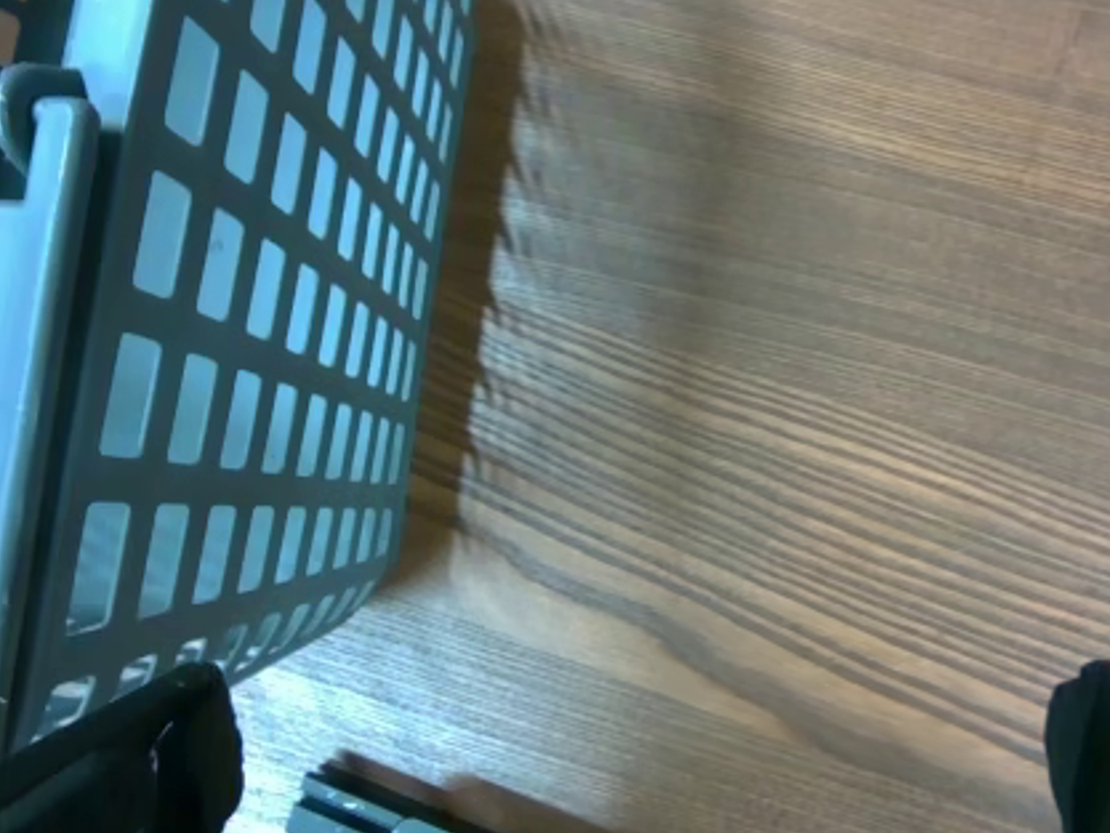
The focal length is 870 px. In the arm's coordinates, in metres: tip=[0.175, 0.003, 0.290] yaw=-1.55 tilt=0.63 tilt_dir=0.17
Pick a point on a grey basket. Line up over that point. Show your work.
Grey basket: at (171, 467)
Going straight down, the gripper lands at: (725, 586)
Gap right in the picture ≈ -0.123 m
Gap up in the picture ≈ 0.035 m
Picture right, in the arm's axes = (cos(yaw), sin(yaw)) = (cos(-1.55), sin(-1.55)) = (0.021, -1.000)
Picture up, in the arm's axes = (-sin(yaw), cos(yaw)) = (1.000, 0.021)
Move = gap right × picture right + gap up × picture up = -0.123 × (0.021, -1.000) + 0.035 × (1.000, 0.021) = (0.032, 0.124) m
Goal = tip + move = (0.175, 0.003) + (0.032, 0.124) = (0.207, 0.127) m
Length of the move = √(0.032² + 0.124²) = 0.128 m
Lined up already (within 0.02 m)? 0.128 ≥ 0.02, so no
